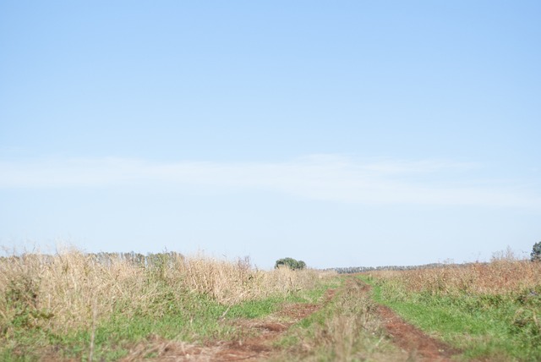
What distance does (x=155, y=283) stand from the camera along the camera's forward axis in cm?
1592

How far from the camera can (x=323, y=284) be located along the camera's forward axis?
144ft

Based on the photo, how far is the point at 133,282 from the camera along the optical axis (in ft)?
51.1

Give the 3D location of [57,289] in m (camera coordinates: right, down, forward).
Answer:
(-4.99, 2.54, 12.88)

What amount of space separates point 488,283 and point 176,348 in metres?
16.1

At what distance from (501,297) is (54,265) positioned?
14.3 metres

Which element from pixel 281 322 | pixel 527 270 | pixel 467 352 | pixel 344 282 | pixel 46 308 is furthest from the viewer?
pixel 344 282

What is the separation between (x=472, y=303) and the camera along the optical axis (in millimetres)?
19609

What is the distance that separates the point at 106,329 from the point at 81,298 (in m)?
1.43

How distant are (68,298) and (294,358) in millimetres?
6593

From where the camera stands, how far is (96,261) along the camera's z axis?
15.6 metres

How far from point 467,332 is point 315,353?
5994 millimetres

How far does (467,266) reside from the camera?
2888 cm

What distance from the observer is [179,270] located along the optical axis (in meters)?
19.7

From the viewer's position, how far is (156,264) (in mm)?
18797

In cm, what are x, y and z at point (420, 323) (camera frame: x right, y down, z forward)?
(399, 378, 1462)

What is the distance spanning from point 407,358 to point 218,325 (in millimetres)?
5566

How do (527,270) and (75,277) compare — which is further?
(527,270)

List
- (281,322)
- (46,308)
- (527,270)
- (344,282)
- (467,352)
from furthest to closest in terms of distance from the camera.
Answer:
(344,282), (527,270), (281,322), (46,308), (467,352)

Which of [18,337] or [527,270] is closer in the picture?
[18,337]

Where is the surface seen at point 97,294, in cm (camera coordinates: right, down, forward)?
(-421, 277, 1341)

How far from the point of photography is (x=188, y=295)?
57.8 feet

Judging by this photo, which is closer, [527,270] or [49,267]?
[49,267]
